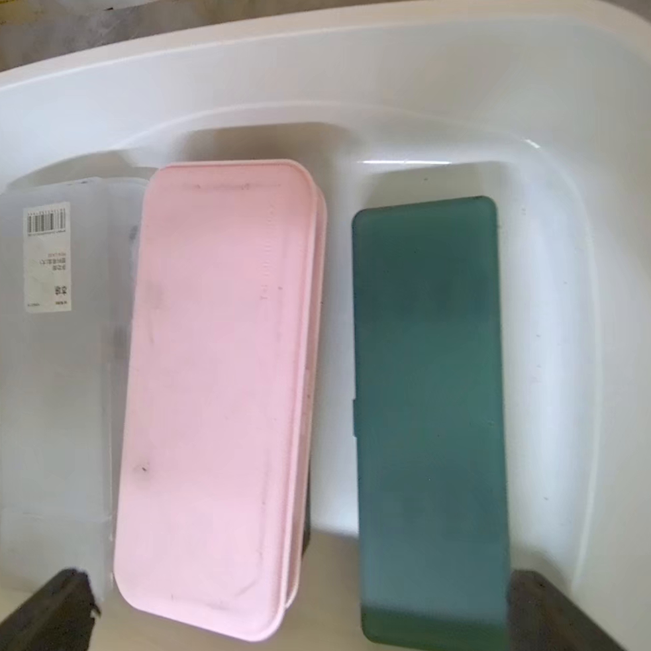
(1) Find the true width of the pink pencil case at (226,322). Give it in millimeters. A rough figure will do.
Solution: About 94 mm
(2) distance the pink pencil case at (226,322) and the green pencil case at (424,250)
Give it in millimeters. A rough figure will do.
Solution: About 100 mm
